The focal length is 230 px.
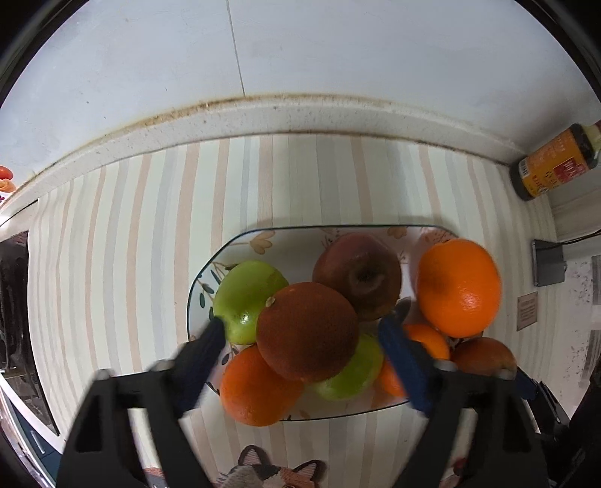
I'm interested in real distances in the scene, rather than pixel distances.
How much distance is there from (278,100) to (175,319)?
228 mm

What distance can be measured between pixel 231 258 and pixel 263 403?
0.364ft

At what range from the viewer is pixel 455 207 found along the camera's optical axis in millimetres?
221

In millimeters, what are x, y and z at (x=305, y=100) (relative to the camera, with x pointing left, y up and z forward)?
(-3, 145, 182)

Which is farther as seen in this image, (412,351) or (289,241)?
(289,241)

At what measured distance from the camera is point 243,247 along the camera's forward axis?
17.9 centimetres

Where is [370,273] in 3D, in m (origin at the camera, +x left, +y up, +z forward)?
(-0.041, -0.011, 0.137)

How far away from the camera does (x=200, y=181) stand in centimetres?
20.9

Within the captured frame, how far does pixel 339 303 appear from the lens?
11.2 cm

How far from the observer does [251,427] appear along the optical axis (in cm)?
17.5

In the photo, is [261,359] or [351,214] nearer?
[261,359]

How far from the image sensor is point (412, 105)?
7.37 inches

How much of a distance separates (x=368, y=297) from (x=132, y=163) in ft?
0.96

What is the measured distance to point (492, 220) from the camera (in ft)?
0.73

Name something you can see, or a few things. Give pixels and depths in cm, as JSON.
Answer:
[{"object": "green apple", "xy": [246, 300], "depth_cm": 13.8}, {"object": "striped cloth", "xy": [132, 244], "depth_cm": 19.5}, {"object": "dark red apple", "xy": [357, 276], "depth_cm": 13.7}]

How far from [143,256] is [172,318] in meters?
0.07

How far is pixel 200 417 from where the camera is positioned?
0.17m

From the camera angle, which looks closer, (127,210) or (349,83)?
(349,83)
